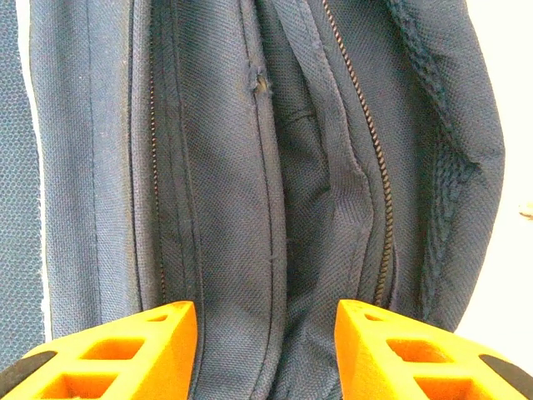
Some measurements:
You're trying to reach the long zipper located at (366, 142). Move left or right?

right

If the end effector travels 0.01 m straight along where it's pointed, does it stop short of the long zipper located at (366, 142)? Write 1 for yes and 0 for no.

1

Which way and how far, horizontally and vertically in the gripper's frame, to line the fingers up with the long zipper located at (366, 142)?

0.027 m right, 0.047 m up

